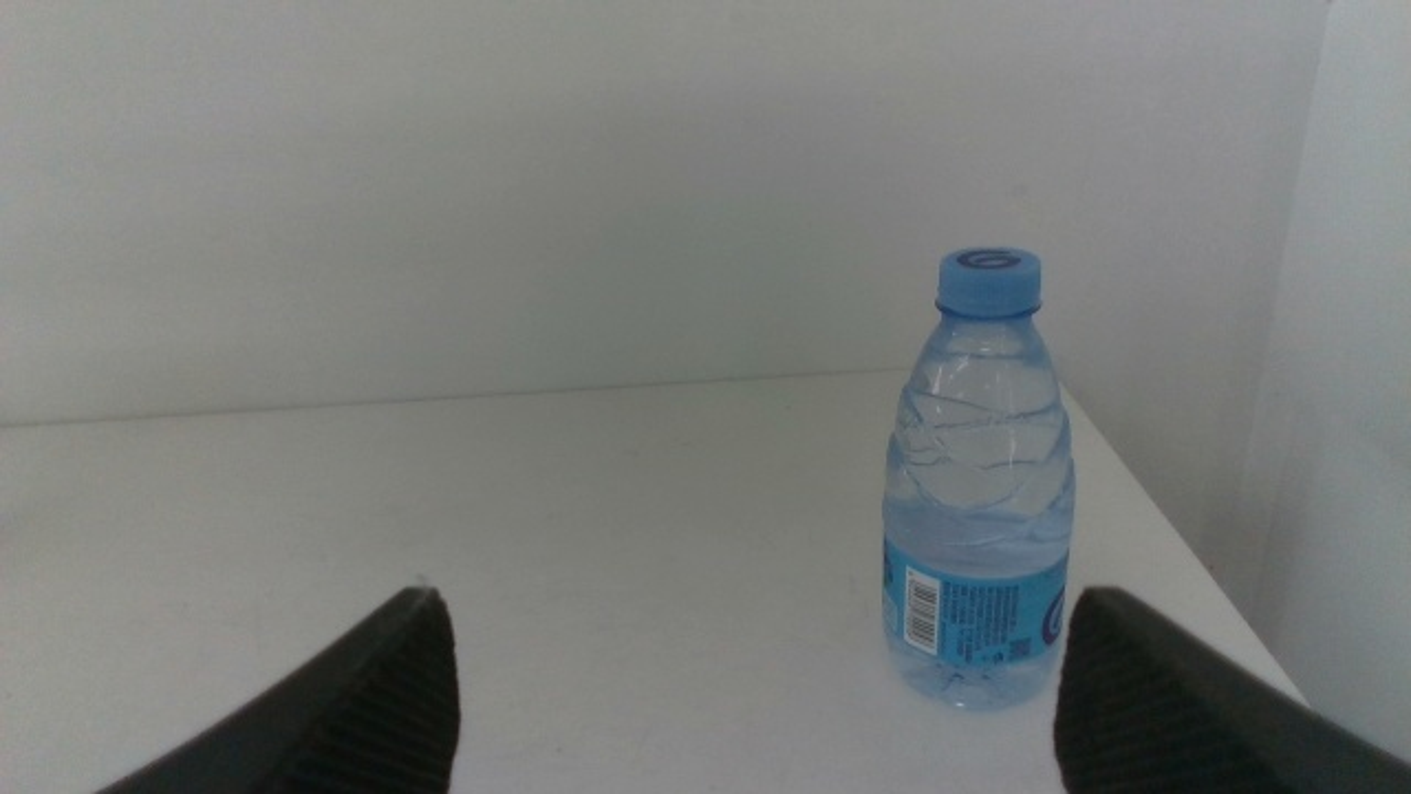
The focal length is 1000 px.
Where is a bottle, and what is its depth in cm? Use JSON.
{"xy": [977, 503], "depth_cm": 33.7}
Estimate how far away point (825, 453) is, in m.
0.55
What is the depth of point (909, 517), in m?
0.35
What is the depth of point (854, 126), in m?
0.59
